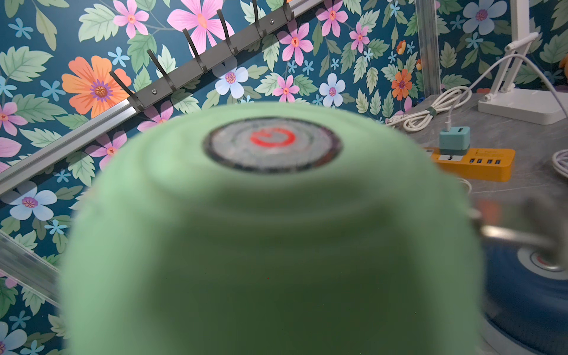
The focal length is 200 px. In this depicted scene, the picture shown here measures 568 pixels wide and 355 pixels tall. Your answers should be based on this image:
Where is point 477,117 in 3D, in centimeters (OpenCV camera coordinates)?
(50.3, -14.1, 48.9)

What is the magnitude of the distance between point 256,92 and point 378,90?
1.313 ft

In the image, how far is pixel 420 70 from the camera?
0.66m

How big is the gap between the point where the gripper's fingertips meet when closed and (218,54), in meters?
0.48

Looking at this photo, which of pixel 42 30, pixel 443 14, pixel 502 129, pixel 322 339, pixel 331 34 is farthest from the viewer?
pixel 443 14

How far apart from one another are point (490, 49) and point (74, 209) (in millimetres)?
1115

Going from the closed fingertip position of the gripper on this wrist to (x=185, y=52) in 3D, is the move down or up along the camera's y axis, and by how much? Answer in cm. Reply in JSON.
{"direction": "up", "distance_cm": 30.9}

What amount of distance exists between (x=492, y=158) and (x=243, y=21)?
55.7 centimetres

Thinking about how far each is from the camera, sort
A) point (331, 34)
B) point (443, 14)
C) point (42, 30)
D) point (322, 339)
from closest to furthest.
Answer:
point (322, 339), point (42, 30), point (331, 34), point (443, 14)

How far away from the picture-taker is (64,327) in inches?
18.37

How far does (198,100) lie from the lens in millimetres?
474

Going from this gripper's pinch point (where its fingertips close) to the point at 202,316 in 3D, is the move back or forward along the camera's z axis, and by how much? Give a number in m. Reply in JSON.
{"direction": "back", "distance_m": 0.044}

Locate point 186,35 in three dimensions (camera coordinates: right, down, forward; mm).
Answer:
(-173, -266, 393)

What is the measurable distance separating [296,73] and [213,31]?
21.9 centimetres

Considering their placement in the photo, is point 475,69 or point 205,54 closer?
point 205,54

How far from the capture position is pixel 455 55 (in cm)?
60.5

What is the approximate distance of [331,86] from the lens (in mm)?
573

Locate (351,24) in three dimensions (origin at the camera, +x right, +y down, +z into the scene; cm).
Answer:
(21.2, -39.7, 54.4)

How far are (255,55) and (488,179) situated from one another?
53.1 cm

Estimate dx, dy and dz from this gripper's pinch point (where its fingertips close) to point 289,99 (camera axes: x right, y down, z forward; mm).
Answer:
(40, -254, 449)

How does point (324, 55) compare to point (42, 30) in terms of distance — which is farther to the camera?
point (324, 55)

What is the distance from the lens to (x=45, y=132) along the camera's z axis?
395mm

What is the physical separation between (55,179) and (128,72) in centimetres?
26.7

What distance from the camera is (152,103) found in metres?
0.42

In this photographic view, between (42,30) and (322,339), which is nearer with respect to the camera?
(322,339)

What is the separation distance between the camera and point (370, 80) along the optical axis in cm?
61.0

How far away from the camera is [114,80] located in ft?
1.34
